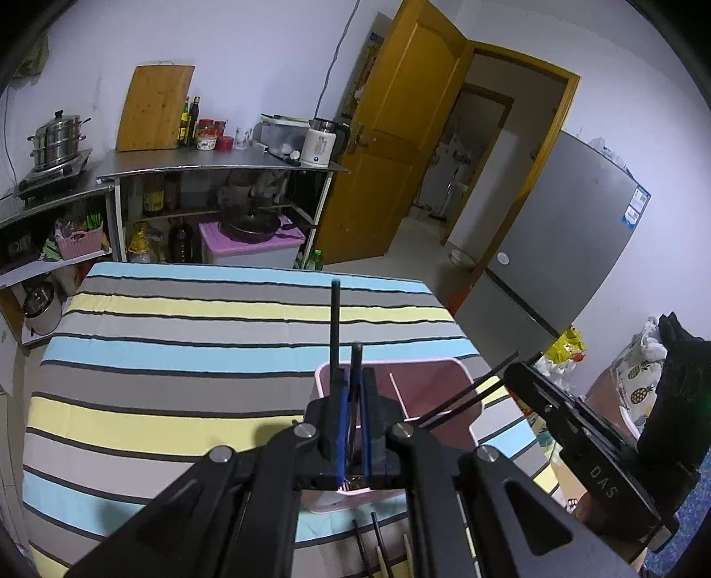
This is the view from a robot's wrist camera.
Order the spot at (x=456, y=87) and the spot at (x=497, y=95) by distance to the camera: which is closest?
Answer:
the spot at (x=456, y=87)
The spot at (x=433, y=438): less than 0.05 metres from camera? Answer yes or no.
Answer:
no
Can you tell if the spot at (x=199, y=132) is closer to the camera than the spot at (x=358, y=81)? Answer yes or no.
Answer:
yes
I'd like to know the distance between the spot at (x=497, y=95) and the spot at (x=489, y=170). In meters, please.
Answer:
roughly 0.93 metres
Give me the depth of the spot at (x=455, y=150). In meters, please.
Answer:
roughly 3.29 metres
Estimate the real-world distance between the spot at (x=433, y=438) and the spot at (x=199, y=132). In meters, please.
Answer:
roughly 1.47 metres
